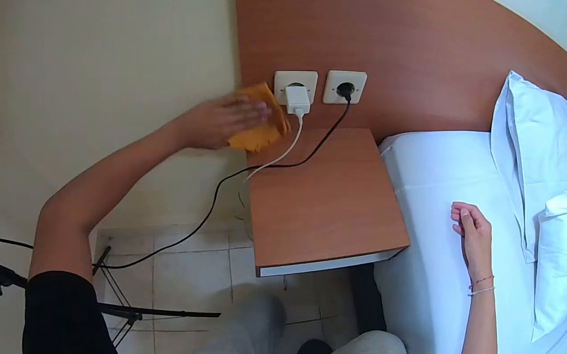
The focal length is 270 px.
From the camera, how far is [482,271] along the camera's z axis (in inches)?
15.02

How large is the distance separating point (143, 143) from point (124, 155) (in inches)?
1.67

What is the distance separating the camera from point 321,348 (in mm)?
757

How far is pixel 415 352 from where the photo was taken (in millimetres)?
387

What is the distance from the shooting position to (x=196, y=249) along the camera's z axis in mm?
948

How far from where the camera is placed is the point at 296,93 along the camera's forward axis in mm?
471

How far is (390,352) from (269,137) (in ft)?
1.603

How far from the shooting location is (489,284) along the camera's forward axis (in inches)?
14.48

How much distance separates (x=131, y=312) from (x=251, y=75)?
2.597ft

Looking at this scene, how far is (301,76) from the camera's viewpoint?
1.568ft

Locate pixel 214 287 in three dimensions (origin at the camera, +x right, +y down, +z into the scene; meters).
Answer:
(-0.241, 0.390, 0.884)

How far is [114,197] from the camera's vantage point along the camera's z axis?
35.3cm

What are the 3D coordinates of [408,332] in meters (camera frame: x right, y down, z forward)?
(0.248, 0.291, 0.419)

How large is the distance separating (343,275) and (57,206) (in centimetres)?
78.2

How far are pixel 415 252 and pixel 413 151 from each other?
23.7cm

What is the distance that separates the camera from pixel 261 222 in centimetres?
47.4

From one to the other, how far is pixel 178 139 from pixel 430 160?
0.543m

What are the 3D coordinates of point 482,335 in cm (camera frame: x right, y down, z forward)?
(37.4, 27.5, 33.3)
